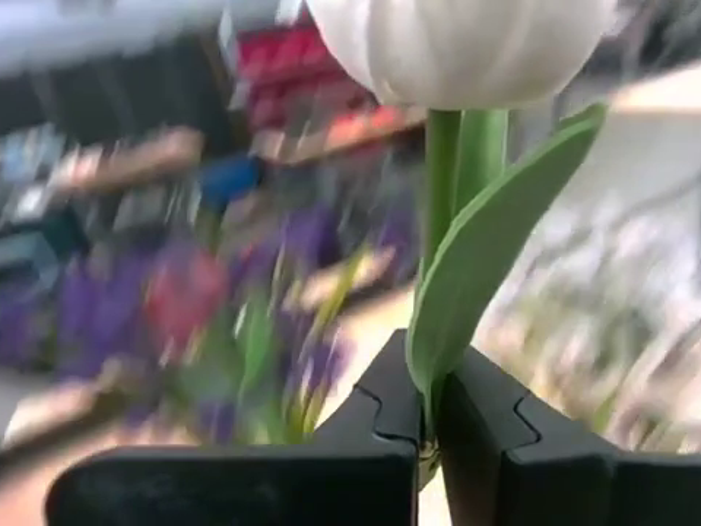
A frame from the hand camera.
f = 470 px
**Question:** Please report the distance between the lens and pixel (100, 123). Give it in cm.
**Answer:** It's about 384.2 cm away.

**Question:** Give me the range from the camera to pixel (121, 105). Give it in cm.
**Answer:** 388.1 cm, roughly.

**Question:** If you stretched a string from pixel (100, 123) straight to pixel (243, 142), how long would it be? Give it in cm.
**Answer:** About 108.6 cm apart.

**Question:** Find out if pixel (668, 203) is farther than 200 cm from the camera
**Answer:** Yes

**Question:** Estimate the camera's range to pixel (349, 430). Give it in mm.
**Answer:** Roughly 62 mm.

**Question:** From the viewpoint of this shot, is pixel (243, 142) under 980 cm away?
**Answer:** Yes

